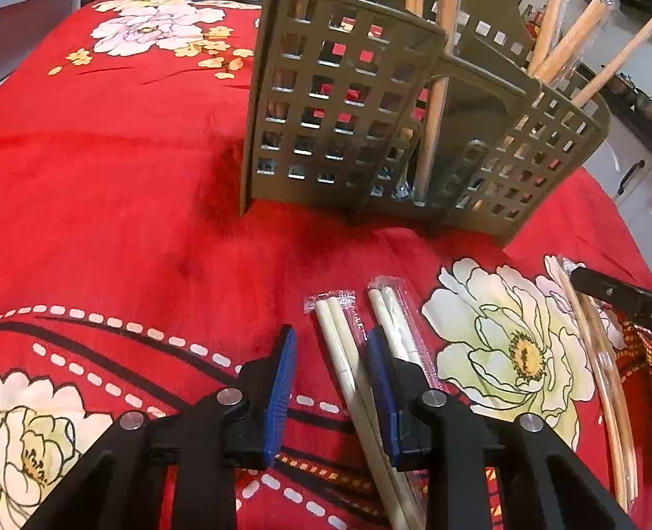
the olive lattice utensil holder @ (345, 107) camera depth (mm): 118
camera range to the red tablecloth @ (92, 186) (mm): 132
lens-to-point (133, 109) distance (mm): 176
